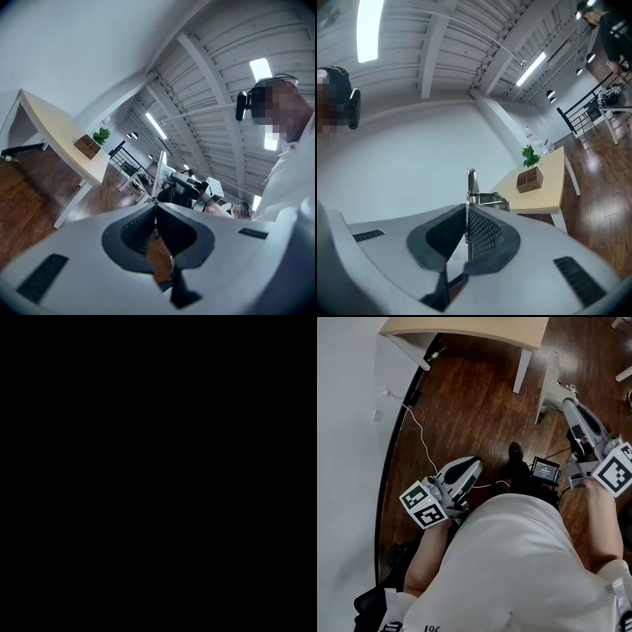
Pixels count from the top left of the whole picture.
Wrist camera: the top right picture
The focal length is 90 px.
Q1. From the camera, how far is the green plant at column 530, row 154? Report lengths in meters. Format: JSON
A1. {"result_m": 0.892}

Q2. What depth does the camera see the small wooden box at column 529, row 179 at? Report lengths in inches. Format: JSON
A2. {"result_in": 30.3}

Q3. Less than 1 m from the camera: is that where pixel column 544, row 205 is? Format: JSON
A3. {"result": true}

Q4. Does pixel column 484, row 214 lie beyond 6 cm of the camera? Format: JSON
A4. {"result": true}

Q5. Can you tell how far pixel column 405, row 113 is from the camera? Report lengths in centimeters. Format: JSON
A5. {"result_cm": 119.0}

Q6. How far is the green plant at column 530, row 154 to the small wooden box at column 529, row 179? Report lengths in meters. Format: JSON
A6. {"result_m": 0.275}

